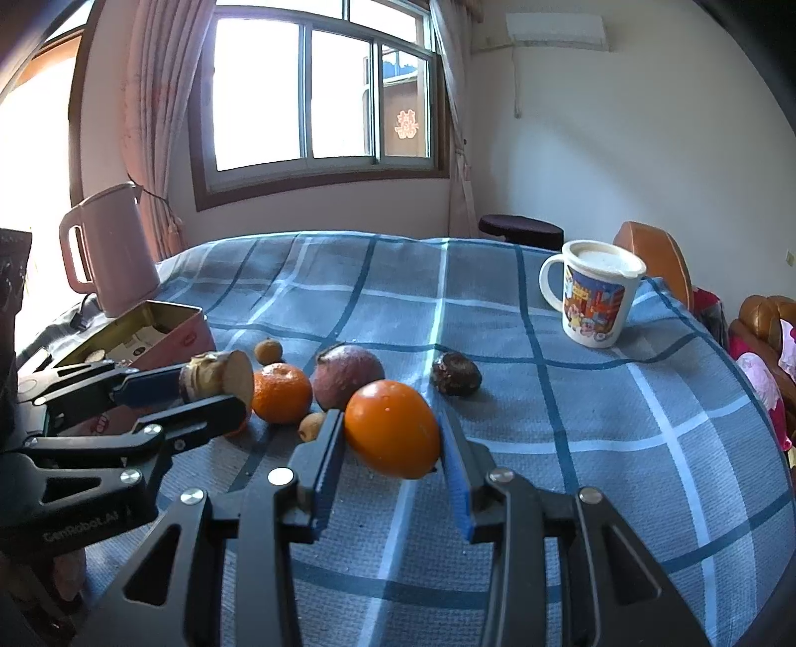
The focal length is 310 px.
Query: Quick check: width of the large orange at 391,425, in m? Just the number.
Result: 0.041
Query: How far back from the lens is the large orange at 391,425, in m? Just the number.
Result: 0.103
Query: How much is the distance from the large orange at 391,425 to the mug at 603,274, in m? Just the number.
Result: 0.253
